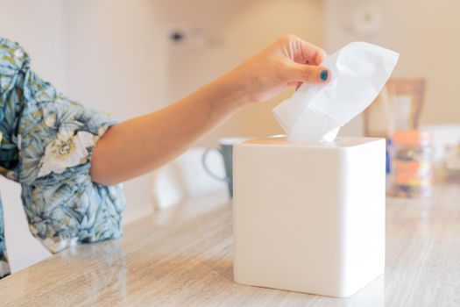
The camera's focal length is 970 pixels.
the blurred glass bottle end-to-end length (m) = 0.104
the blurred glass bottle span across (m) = 0.062
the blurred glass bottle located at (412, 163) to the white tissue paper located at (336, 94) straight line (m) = 0.602
